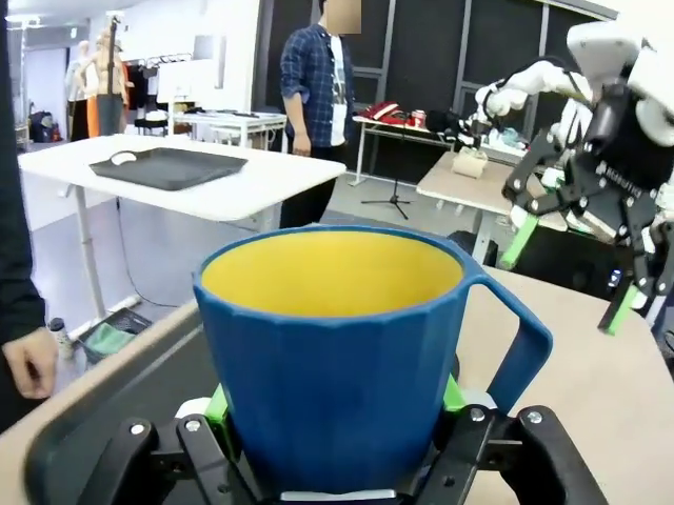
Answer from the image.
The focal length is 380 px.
Seen from the camera, point (233, 125) lies further off than point (361, 448) by about 3.40 meters.
The estimated depth of point (418, 224) from the camera is 3.33 meters.
From where the picture was taken, point (506, 25) is about 3.40 meters away.
Measured from the camera, point (58, 265) is 1.99 meters away.
Along the camera's viewing axis, point (370, 55) is 4.09 meters out.
